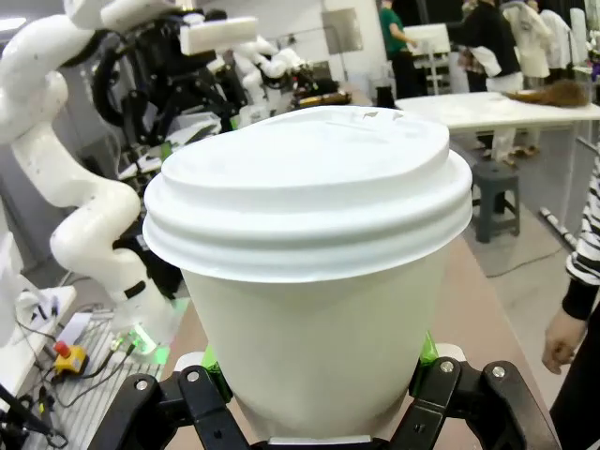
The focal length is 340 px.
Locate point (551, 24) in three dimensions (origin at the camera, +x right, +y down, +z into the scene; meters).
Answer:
(3.040, -2.511, 2.716)

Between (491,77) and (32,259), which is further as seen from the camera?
(32,259)

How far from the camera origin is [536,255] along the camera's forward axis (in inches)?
69.58

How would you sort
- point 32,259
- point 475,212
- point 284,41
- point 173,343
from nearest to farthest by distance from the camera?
point 173,343 < point 475,212 < point 32,259 < point 284,41

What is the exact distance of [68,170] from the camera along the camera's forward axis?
23.86 inches

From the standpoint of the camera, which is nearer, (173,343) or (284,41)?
(173,343)

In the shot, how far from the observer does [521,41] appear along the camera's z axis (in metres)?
2.25

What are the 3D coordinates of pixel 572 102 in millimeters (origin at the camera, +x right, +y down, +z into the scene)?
(1466, -699, 1314)

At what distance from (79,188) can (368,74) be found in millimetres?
6182

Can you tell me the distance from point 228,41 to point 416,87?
421.0cm

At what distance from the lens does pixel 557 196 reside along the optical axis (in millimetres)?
2261

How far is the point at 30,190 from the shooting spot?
2965 mm

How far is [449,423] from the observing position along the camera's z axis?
0.36 m

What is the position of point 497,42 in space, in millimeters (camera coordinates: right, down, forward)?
(1580, -1522, 2109)

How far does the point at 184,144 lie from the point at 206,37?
234.8 centimetres

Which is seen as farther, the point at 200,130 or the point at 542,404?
the point at 200,130

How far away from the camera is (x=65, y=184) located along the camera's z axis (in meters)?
0.60

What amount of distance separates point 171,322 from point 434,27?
4.95 m

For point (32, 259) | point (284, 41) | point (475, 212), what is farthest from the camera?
point (284, 41)

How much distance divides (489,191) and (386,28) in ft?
9.11

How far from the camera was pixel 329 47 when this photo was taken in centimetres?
558.2

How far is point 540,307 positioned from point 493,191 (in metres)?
0.74

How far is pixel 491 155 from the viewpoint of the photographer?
2788 millimetres
